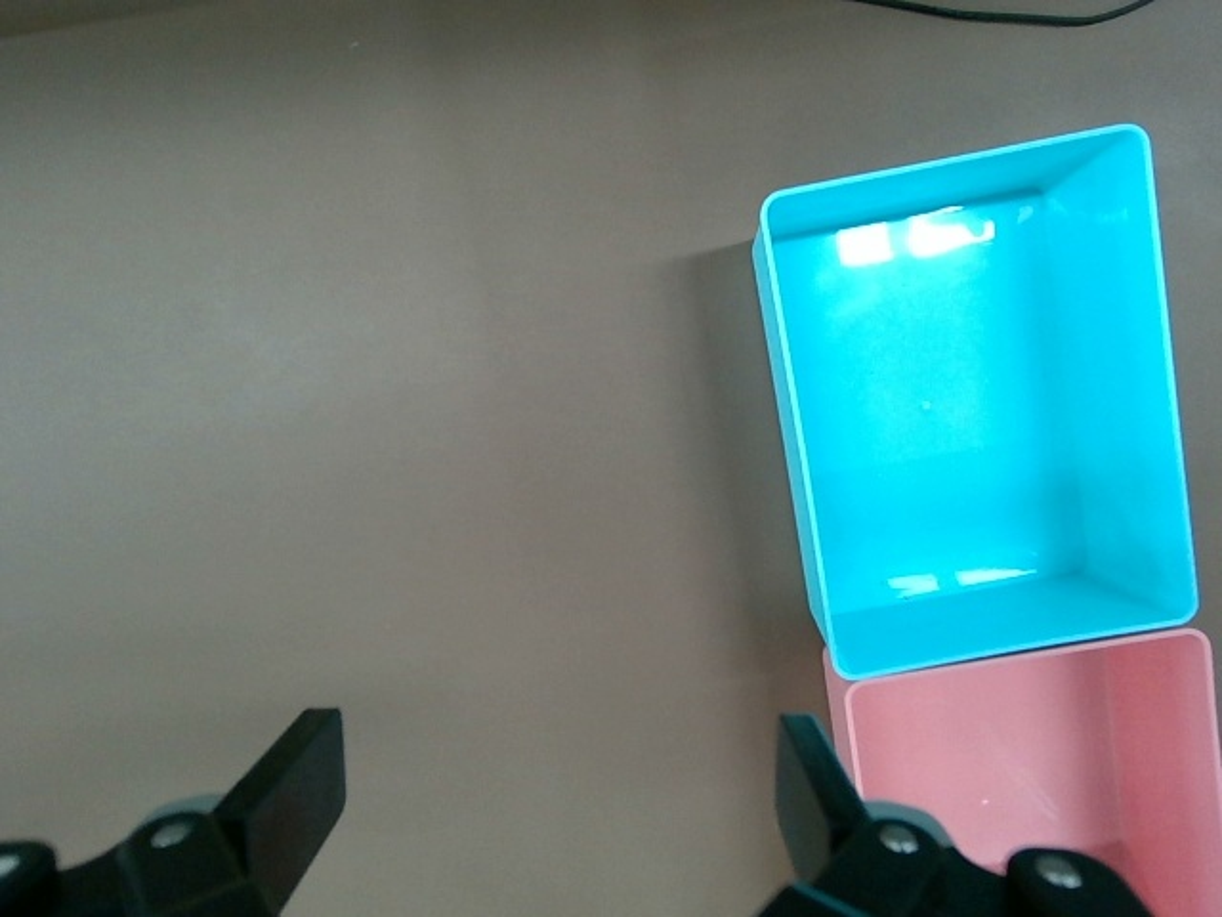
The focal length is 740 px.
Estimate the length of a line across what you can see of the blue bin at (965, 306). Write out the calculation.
True size ≈ 33.1 cm
Edge pixels: (944, 160), (1024, 648)
Apparent size = √((1024 - 944)² + (648 - 160)²) = 495 px
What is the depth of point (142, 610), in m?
0.608
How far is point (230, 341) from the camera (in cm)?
58.5
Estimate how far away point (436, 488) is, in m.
0.592
